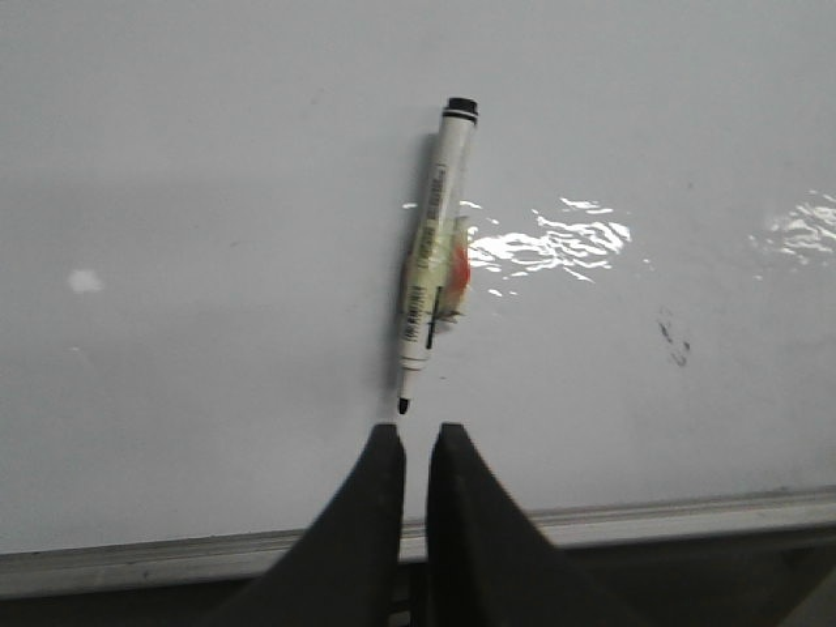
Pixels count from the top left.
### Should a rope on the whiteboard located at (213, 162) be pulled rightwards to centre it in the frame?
yes

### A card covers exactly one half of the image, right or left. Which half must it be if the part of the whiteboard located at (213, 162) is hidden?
left

